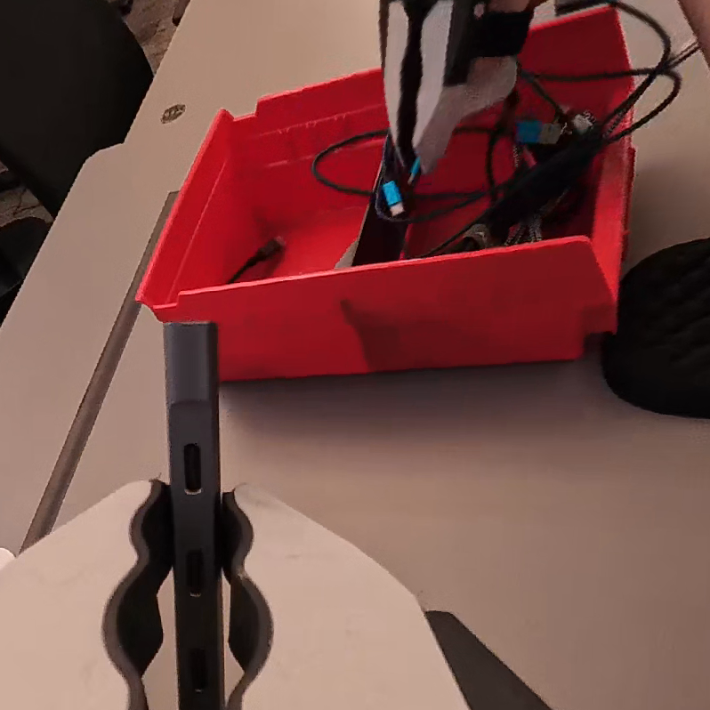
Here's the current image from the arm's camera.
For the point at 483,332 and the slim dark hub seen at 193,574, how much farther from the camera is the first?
about 37.0 cm

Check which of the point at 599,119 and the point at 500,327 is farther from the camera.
the point at 599,119

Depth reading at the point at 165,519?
about 11.6 cm

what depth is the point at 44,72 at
about 108.3 cm

